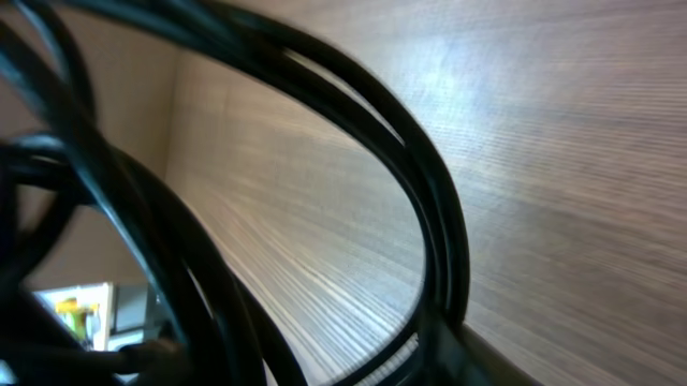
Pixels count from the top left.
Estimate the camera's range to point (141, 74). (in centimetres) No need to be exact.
67 centimetres
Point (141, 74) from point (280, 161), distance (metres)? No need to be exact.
0.44 metres
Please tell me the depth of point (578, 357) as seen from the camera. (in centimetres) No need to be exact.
20 centimetres
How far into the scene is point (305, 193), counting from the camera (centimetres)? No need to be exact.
39 centimetres
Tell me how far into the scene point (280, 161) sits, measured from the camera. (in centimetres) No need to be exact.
42 centimetres
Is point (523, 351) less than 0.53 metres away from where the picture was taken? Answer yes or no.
Yes
